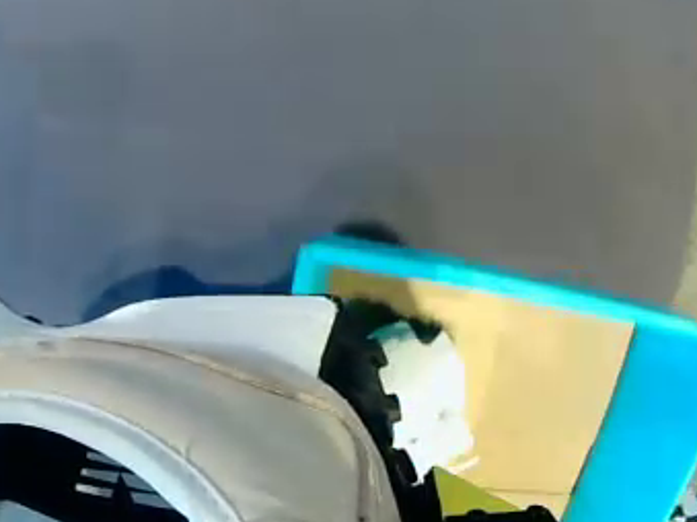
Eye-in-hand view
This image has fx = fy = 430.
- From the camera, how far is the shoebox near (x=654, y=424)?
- Roughly 27.5 cm from the viewpoint.
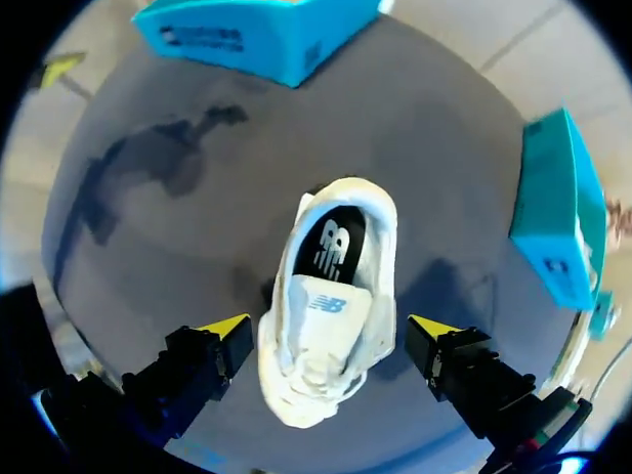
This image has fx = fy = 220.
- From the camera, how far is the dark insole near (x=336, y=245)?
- Roughly 17.7 cm from the viewpoint.
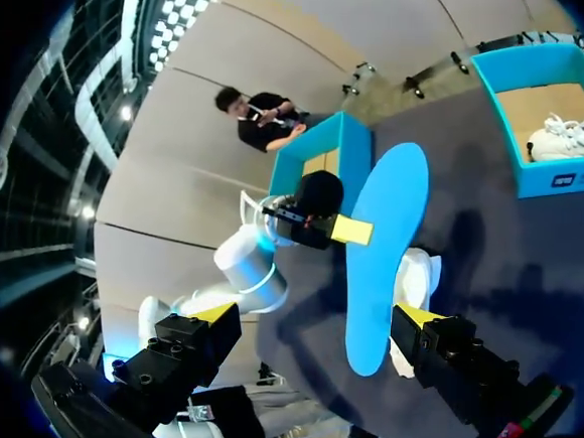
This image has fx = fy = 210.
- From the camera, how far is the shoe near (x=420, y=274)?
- Roughly 33.8 cm from the viewpoint.
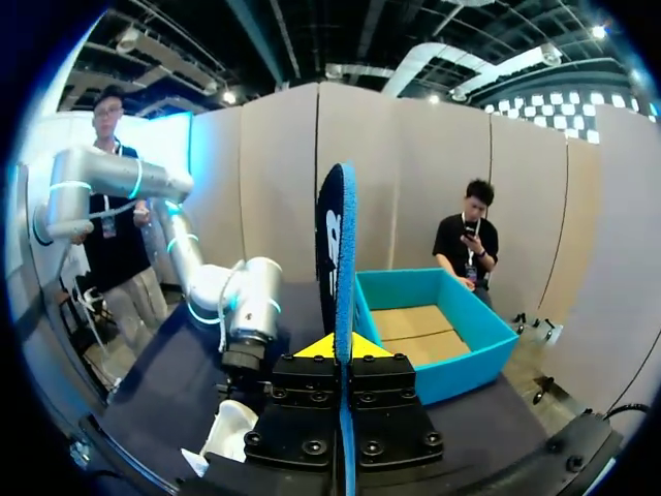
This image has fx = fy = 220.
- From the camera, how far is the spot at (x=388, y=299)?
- Roughly 66.7 cm from the viewpoint.
